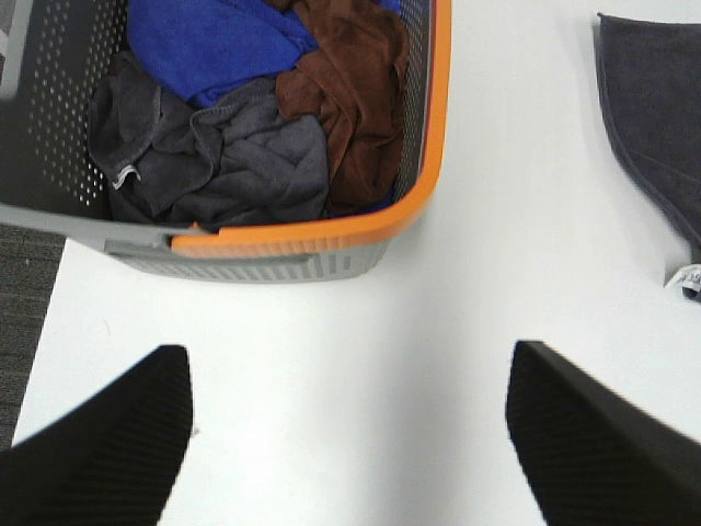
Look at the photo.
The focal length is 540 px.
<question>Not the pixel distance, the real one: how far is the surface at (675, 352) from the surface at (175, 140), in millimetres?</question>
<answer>About 442 millimetres.</answer>
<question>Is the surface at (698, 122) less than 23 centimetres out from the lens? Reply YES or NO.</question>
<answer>NO</answer>
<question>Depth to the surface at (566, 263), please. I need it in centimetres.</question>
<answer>About 47.1 centimetres.</answer>
